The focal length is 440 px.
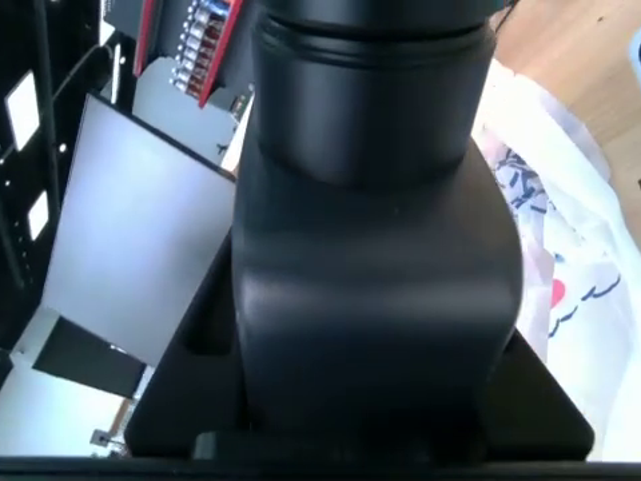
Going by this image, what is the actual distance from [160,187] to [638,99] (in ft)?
1.928

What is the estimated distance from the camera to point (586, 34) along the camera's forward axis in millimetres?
314

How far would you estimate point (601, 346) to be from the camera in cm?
17.4

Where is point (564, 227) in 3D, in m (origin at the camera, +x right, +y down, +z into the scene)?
(0.111, -0.006, 0.205)

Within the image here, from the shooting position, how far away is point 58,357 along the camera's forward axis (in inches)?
111.19

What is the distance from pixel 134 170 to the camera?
64.3 centimetres

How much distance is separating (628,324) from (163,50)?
7.364 feet

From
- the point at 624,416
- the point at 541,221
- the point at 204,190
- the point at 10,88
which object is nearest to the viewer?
the point at 624,416

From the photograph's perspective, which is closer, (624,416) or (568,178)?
(624,416)

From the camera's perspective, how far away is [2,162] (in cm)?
347.5

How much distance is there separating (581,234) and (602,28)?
19.7 cm

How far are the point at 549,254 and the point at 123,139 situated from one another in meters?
0.579

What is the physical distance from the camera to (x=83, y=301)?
83.0 centimetres

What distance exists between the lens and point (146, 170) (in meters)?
0.645

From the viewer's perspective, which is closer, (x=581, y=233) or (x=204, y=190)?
(x=581, y=233)

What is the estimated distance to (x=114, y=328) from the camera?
851 millimetres

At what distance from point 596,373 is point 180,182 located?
57.9 centimetres

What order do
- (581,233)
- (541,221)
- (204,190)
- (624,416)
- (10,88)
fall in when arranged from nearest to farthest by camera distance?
(624,416), (581,233), (541,221), (204,190), (10,88)

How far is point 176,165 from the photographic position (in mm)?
623

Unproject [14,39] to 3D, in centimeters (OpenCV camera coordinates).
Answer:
(-232.7, -152.7, 320.8)

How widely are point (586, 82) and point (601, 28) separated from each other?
0.147 feet

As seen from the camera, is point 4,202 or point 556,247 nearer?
point 556,247

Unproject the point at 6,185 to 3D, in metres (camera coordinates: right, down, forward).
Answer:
(-2.683, -0.472, 3.603)
